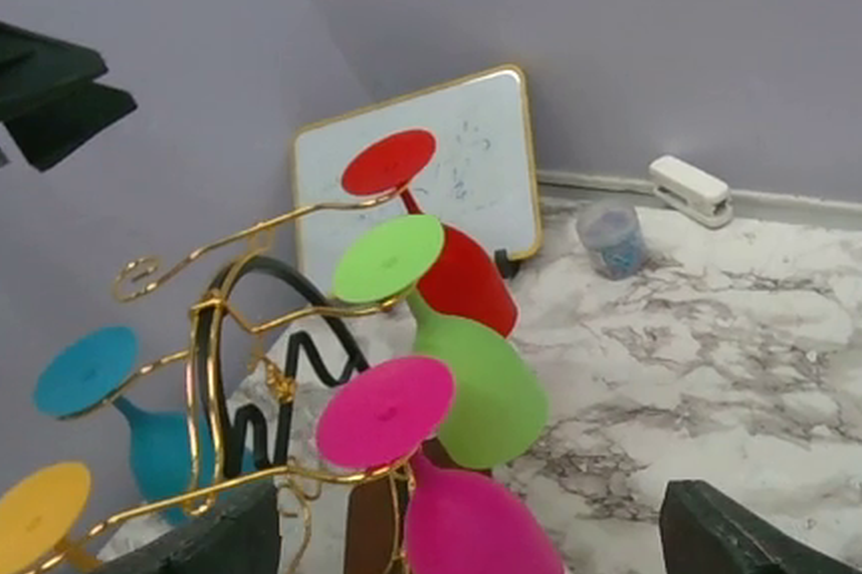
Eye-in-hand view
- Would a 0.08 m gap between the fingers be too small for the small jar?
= No
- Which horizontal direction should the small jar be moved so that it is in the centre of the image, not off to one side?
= left
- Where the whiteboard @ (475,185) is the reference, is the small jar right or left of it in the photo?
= right
